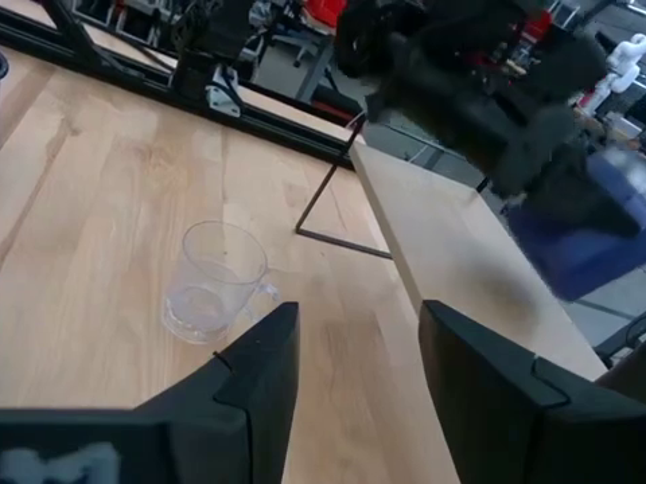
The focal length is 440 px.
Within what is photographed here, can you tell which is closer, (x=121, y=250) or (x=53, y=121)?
(x=121, y=250)

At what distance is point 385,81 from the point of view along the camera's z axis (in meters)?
0.347

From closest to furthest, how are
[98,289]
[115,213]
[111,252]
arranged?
[98,289]
[111,252]
[115,213]

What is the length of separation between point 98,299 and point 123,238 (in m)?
0.080

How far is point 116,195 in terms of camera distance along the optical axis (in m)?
0.460

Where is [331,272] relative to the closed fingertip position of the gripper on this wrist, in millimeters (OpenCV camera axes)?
(2, 19, 435)

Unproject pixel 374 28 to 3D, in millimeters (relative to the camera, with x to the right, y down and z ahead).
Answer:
(40, -168, 341)

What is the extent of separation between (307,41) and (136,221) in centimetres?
361.9

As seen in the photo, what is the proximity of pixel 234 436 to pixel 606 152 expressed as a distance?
348mm

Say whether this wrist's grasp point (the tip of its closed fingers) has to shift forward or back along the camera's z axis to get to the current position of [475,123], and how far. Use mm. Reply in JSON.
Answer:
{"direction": "forward", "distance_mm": 198}

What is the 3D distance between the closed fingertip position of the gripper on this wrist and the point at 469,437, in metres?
0.039

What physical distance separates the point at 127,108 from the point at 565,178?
0.545 m

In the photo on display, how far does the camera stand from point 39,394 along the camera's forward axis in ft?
0.939

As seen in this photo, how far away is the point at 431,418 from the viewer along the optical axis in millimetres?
445

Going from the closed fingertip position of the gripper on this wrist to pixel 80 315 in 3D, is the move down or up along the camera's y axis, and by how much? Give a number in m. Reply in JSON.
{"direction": "down", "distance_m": 0.039}

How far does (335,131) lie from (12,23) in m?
0.540

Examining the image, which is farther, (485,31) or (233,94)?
(233,94)

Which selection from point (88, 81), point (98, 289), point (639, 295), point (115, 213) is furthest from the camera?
point (639, 295)

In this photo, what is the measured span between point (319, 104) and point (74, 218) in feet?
7.904

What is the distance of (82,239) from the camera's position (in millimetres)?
397

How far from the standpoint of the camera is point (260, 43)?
2138mm

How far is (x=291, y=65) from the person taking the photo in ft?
11.868

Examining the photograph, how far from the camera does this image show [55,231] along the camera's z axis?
388 millimetres

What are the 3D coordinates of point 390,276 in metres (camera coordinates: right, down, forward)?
(0.094, 0.047, 0.606)

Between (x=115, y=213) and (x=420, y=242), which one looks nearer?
(x=420, y=242)

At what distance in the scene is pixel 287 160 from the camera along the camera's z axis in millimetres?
706

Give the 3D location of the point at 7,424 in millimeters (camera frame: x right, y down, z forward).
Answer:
(-25, 15, 34)
